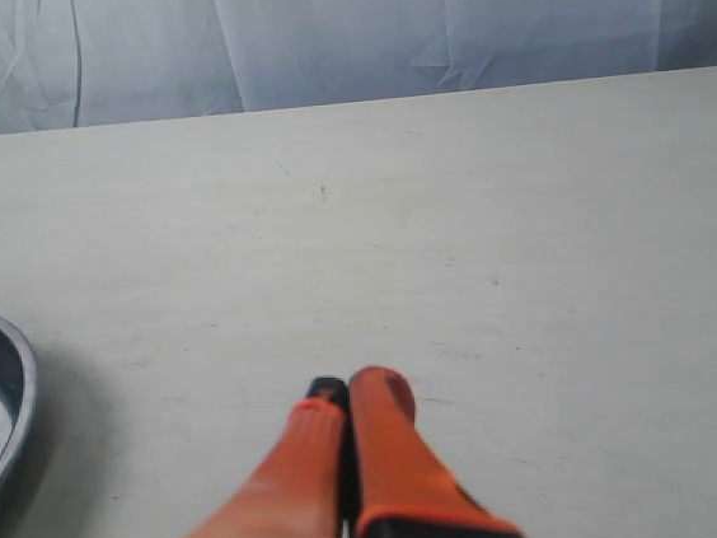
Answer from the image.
Depth to the point at (318, 253), please. Roughly is fine. Approximately 17 in
From where the camera is, is the point at (601, 342) the more distant one compared to the point at (479, 461)? Yes or no? Yes
What depth would a depth sensor at the camera report for the point at (515, 434)? Roughly is fine. Approximately 12 in
Seen from the camera, which is farther off, the point at (3, 397) or the point at (294, 243)? The point at (294, 243)
In this picture, how far from the camera is the point at (329, 192)? Roughly is fine. Approximately 19 in
